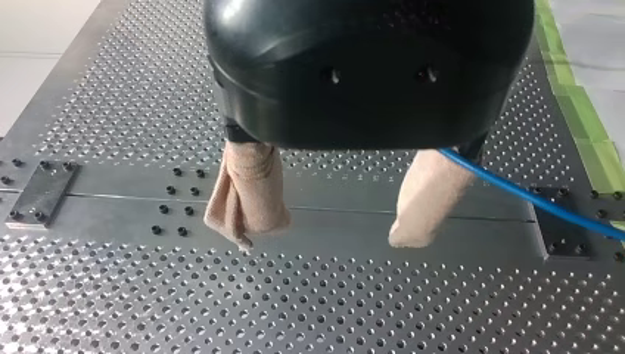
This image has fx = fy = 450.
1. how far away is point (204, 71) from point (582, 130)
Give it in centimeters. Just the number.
57.0
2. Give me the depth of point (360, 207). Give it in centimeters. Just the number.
54.7
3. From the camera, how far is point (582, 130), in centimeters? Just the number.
63.3
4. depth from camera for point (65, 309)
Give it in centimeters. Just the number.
46.3
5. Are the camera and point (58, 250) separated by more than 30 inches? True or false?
false
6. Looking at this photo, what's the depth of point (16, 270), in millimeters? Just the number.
490
